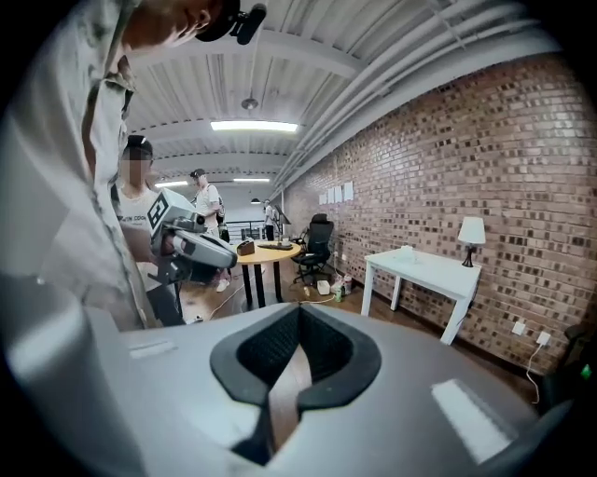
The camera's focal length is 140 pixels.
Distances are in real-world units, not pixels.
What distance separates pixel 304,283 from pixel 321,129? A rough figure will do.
approx. 260 centimeters
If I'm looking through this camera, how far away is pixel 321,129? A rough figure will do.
approx. 205 centimeters
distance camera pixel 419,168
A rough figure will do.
approx. 105 centimeters
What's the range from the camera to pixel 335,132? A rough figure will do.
approx. 222 centimeters
